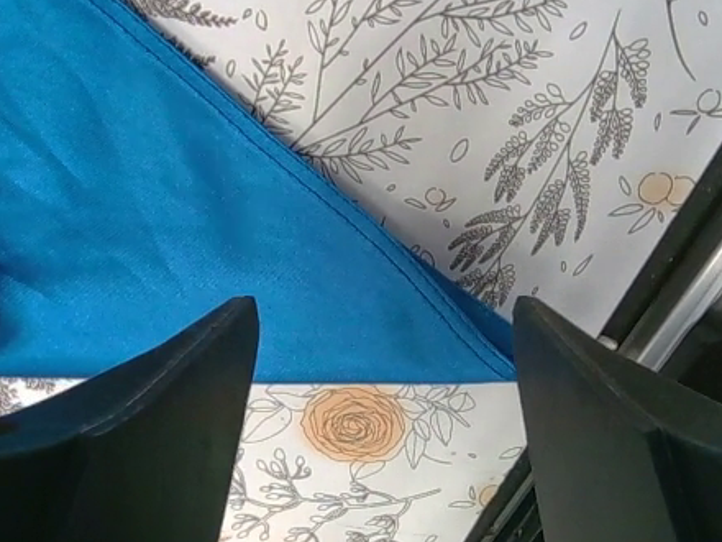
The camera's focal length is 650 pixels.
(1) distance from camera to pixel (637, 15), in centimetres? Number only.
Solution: 16.9
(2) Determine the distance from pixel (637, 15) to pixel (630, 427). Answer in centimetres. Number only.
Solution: 13.4
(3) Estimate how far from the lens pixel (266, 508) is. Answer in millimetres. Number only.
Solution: 273
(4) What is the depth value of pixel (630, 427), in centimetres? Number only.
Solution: 7.9
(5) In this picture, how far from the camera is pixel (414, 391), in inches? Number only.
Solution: 9.4
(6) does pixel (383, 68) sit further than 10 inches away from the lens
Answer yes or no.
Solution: No.
